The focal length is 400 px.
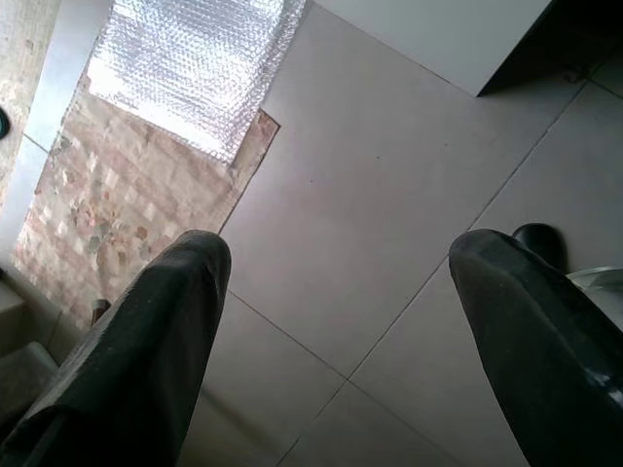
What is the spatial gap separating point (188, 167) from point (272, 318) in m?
0.311

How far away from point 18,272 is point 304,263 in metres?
0.704

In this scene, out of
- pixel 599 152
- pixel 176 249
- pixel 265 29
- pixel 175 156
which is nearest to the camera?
pixel 176 249

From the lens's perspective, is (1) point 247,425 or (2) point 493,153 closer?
(2) point 493,153

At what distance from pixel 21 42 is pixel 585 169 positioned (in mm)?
1101

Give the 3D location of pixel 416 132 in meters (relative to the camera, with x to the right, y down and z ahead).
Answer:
(0.151, -0.149, 0.585)

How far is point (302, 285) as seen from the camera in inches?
27.08

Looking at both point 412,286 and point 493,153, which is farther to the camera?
point 412,286

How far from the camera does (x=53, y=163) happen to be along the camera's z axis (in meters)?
0.816

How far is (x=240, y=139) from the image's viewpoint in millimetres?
664

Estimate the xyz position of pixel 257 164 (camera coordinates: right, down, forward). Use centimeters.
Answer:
(-9.5, -11.6, 66.7)

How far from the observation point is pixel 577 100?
0.520m

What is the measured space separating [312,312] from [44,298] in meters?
0.647

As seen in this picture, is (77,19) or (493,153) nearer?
(493,153)

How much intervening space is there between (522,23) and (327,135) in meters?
0.367

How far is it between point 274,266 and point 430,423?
377 mm

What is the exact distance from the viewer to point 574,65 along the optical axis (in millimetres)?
513

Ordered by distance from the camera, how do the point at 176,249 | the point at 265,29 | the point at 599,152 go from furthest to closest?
the point at 265,29 → the point at 599,152 → the point at 176,249

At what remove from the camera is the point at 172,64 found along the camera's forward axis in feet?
2.177

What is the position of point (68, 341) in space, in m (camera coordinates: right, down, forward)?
(-0.563, 0.246, 0.903)

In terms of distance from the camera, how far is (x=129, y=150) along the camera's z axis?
743 mm

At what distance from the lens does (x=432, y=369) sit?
2.124 ft

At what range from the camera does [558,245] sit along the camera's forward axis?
1.814 ft
